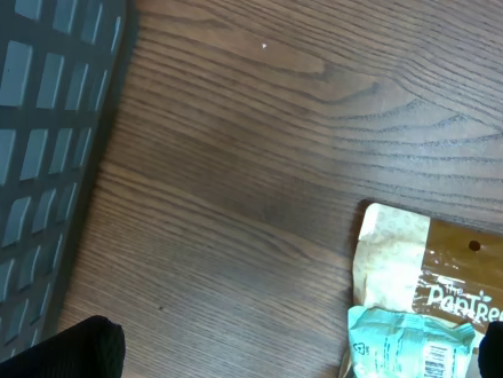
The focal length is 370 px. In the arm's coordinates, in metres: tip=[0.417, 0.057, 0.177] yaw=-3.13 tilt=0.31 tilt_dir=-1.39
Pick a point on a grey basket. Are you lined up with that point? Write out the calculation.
Grey basket: at (24, 73)
Spot straight below the gripper: (308, 215)
Error right in the image ≈ -0.116 m
Error up in the image ≈ 0.077 m
Image right, in the arm's axes = (cos(yaw), sin(yaw)) = (cos(-3.13), sin(-3.13)) = (-1.000, -0.012)
Image up, in the arm's axes = (-sin(yaw), cos(yaw)) = (0.012, -1.000)
Move = error right * image right + error up * image up = -0.116 * (-1.000, -0.012) + 0.077 * (0.012, -1.000) = (0.117, -0.076) m
Target = tip + move = (0.417, 0.057) + (0.117, -0.076) = (0.534, -0.019) m
Length of the move = sqrt(0.117^2 + (-0.076)^2) = 0.140 m
Lined up (within 0.02 m)? 0.140 >= 0.02, so no
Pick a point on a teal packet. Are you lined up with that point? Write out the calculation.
Teal packet: at (410, 353)
Spot straight below the gripper: (308, 215)
Error right in the image ≈ 0.068 m
Error up in the image ≈ -0.080 m
Image right, in the arm's axes = (cos(yaw), sin(yaw)) = (cos(-3.13), sin(-3.13)) = (-1.000, -0.012)
Image up, in the arm's axes = (-sin(yaw), cos(yaw)) = (0.012, -1.000)
Move = error right * image right + error up * image up = 0.068 * (-1.000, -0.012) + (-0.080) * (0.012, -1.000) = (-0.069, 0.079) m
Target = tip + move = (0.417, 0.057) + (-0.069, 0.079) = (0.348, 0.136) m
Length of the move = sqrt((-0.069)^2 + 0.079^2) = 0.105 m
Lined up (within 0.02 m)? 0.105 >= 0.02, so no
